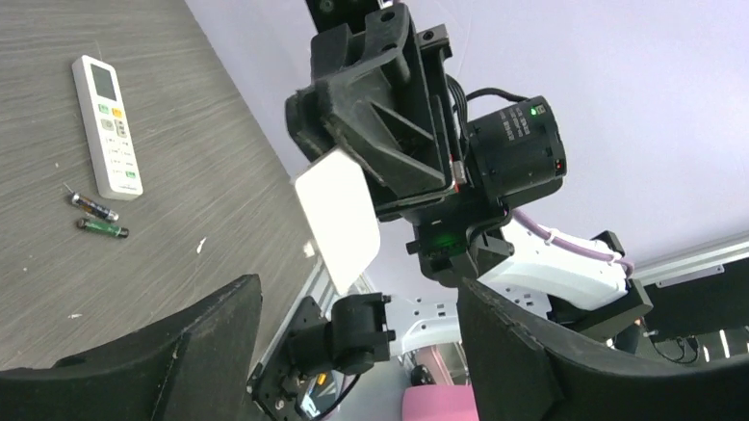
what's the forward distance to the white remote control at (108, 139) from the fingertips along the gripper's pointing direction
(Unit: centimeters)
Around 24.7 cm forward.

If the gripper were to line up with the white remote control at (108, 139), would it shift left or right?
I'm going with left.

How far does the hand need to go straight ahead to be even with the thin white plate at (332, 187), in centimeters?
The thin white plate at (332, 187) is 2.7 cm ahead.

